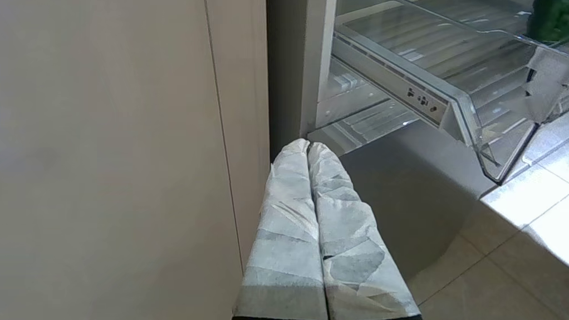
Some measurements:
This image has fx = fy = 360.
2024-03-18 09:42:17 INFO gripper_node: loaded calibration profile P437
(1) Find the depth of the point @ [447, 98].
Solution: 381 mm from the camera.
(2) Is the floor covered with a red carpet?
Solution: No, the floor is covered with tiles.
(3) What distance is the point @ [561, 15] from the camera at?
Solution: 541 mm.
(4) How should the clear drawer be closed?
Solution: Push it in slowly and evenly from the front so that it doesn't tilt or jam.
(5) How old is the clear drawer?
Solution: The photo can't show that.
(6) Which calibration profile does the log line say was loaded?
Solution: P437
